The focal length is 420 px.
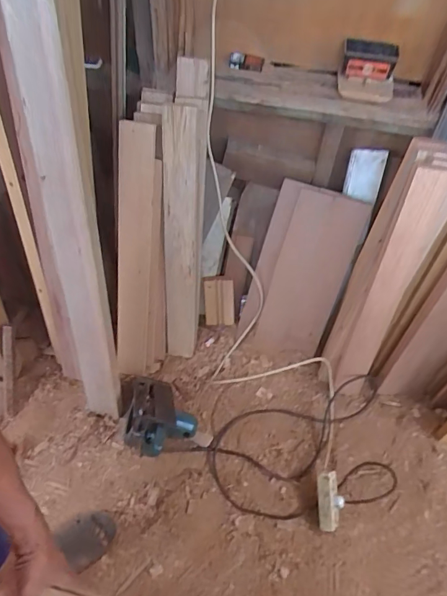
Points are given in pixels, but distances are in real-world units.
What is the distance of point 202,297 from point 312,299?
41.0 cm

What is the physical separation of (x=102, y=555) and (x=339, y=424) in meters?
0.82

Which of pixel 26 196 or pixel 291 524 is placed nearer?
pixel 26 196

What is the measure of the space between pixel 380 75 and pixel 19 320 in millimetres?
1351

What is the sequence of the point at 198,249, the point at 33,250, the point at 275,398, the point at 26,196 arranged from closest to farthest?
the point at 26,196 < the point at 33,250 < the point at 198,249 < the point at 275,398

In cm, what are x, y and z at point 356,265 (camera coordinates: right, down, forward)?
(43.0, -10.4, 137.1)

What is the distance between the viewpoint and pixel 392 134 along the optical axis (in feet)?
4.10

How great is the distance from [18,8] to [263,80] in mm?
643

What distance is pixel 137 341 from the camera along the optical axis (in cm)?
143.0

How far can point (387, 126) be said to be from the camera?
1.21 metres

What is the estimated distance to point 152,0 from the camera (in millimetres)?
999

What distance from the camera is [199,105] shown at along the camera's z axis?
3.561 feet

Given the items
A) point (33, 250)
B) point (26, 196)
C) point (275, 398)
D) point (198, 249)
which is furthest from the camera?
point (275, 398)

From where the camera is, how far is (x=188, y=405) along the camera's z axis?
1.41 m

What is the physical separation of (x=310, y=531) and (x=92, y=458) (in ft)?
2.28

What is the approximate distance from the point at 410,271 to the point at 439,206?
0.20 metres

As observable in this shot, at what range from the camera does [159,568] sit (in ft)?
3.86

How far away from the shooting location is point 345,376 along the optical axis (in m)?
1.42

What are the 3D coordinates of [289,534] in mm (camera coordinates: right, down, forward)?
(191, 687, 1218)

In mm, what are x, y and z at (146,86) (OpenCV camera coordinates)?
(-216, -588, 1176)

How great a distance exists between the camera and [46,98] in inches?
30.84

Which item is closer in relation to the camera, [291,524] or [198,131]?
[198,131]

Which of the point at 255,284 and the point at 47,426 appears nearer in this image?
the point at 47,426
